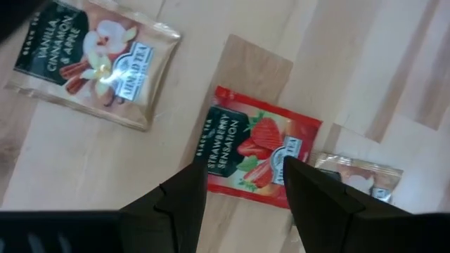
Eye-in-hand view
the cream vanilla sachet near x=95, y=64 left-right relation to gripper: Left.
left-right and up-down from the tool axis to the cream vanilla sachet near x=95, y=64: 8.3 centimeters left; 4.6 centimeters up.
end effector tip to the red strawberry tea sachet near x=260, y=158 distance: 4.1 centimeters.
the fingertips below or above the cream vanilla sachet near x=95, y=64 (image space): Below.
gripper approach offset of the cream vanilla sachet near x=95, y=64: 3.3 centimeters.
